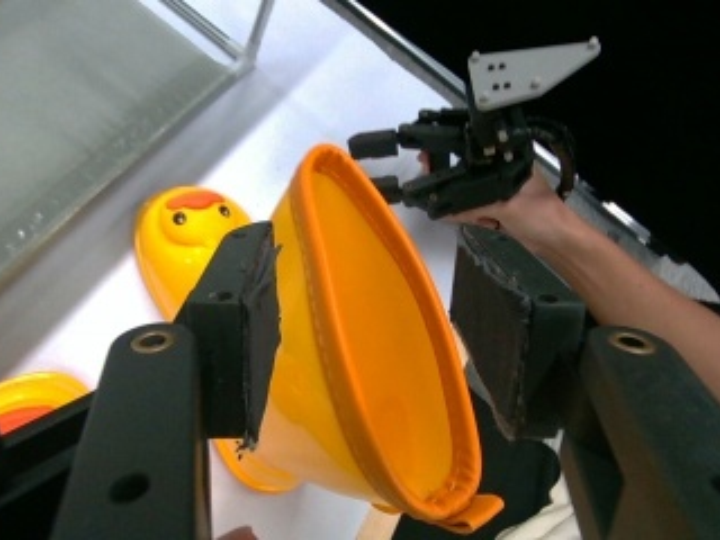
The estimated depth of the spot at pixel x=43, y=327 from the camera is 28.8 cm.
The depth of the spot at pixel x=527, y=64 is 33.8 cm.
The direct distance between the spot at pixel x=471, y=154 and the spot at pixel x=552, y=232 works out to 10.2 cm.
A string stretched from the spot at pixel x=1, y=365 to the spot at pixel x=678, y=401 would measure 32.6 cm.
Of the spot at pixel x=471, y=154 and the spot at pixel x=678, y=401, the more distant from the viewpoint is the spot at pixel x=471, y=154.
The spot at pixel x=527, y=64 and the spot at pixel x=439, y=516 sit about 29.5 cm from each other.
